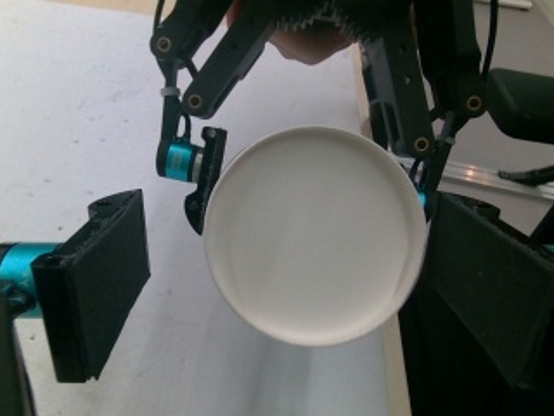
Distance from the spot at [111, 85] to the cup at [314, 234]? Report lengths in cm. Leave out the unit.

30.0

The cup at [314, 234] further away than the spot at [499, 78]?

No

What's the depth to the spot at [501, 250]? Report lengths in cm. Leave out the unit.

7.9

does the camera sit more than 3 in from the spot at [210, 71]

Yes

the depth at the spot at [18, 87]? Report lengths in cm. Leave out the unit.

30.8

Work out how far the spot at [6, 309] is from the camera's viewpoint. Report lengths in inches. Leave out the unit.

2.3

